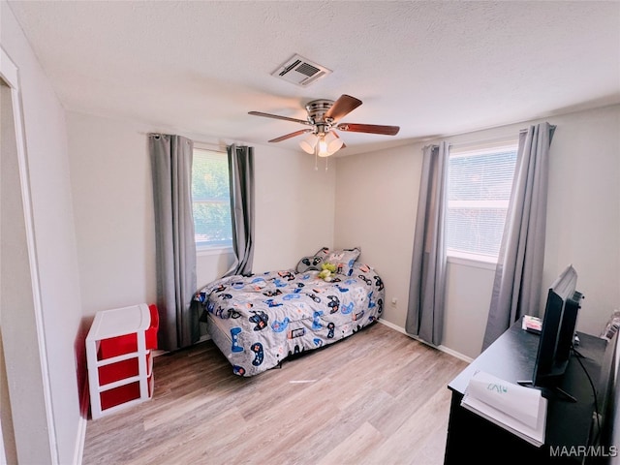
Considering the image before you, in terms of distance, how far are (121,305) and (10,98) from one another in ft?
6.60

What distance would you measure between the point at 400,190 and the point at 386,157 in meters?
0.49

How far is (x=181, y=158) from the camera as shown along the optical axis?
257 cm

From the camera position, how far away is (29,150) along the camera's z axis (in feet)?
3.66

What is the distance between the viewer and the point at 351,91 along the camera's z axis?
1688 millimetres

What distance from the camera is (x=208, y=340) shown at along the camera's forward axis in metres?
2.97

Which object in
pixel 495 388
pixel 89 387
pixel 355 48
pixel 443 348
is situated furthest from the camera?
pixel 443 348

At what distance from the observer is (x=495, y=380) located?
3.53 ft

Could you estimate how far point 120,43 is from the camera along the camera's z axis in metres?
1.20

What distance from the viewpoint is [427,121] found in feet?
7.50

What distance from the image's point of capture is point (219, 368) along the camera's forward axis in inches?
97.0

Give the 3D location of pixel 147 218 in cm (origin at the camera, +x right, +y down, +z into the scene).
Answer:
(-162, -14, 255)

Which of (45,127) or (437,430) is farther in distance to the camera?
(437,430)

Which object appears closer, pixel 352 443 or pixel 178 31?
pixel 178 31

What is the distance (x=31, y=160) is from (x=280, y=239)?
2.59 metres

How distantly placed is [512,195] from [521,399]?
1900mm

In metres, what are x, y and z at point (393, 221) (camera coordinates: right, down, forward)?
(1.08, -0.14, 3.28)

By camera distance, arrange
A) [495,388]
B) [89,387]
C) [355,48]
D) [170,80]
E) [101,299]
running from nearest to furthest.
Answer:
[495,388] < [355,48] < [170,80] < [89,387] < [101,299]

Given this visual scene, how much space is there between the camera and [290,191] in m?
3.59

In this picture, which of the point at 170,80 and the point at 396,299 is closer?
the point at 170,80

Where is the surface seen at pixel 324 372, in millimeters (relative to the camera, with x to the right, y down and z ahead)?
(134, 1332, 2428)

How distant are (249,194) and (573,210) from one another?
299 cm

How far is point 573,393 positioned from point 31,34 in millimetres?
2884
